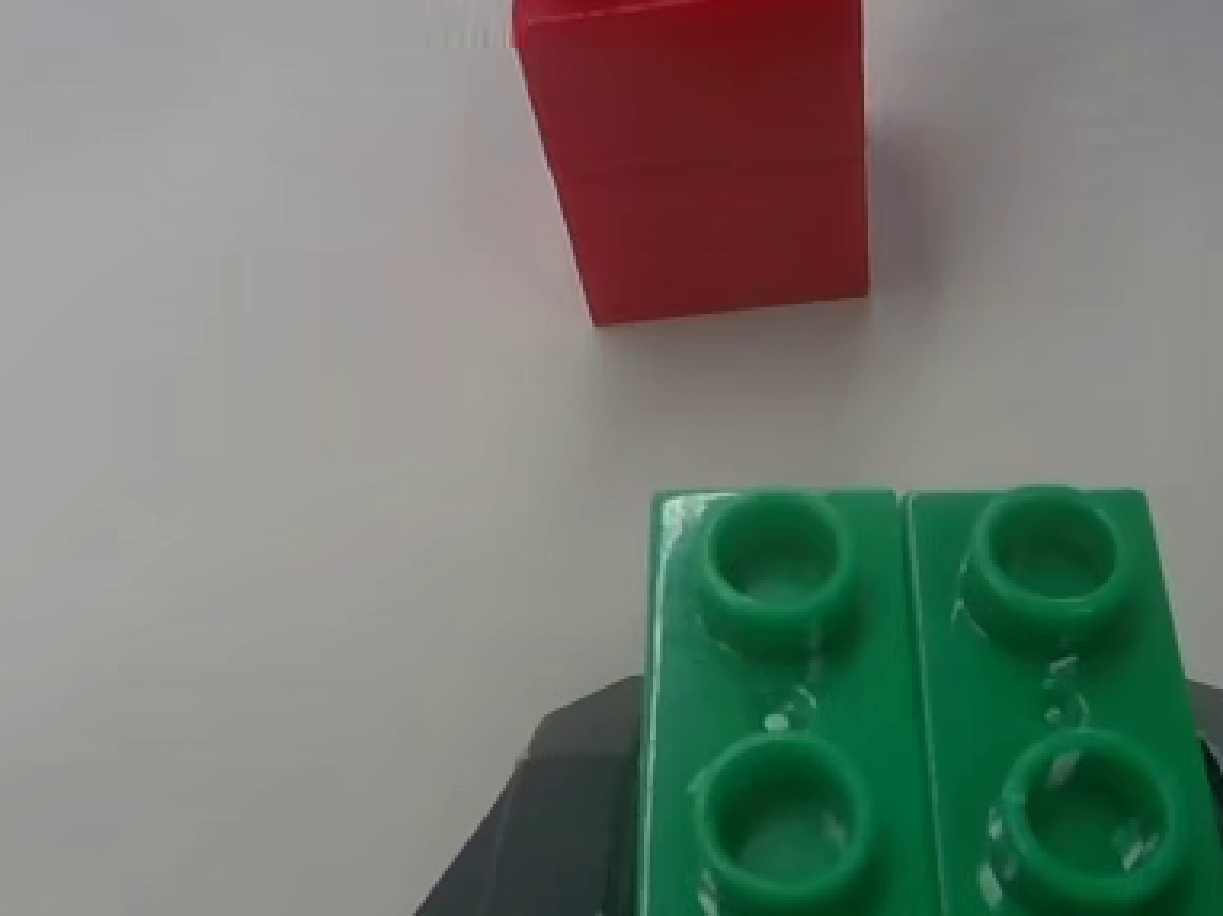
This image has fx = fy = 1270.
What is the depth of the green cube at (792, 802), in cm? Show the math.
True size ≈ 1.6 cm
Edges: (641, 802), (923, 802)
Apparent size = 923 − 641 = 282 px
Distance from the camera = focal length × true size / apparent size = 1270 × 1.6 / 282 = 7.2 cm
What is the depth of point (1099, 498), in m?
0.078
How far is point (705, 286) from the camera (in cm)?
13.8
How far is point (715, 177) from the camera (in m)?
0.127
